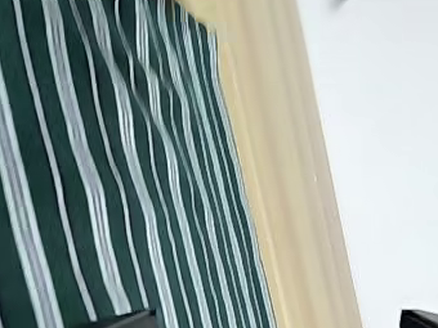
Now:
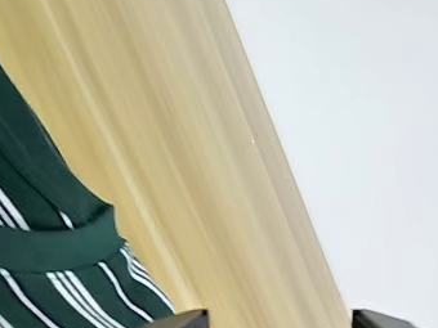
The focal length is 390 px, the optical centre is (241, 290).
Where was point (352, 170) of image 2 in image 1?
[380, 207]
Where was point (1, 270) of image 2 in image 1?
moved
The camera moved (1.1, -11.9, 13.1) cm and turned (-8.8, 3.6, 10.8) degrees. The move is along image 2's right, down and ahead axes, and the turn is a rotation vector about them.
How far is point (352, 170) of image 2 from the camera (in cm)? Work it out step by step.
Match in image 1: (380, 207)
Lens distortion: small
With the camera's turn undone = (380, 207) rotated by (8.8, -3.6, -10.8) degrees = (335, 121)
Parallax in y = 121 − 170 = -49 px
Pixels from centre = 121 − 290 = -169 px
Depth = (focal length × move down − pixels from centre × move ahead) / parallax = (390 × (-11.9) − (-169) × 13.1) / (-49) = (-4641 − (-2213.9)) / (-49) = -2427.1 / (-49) = 49.5 cm
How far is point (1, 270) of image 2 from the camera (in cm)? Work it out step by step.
Match in image 1: it moved, so can't triangulate
Depth ≈ 17.9 cm
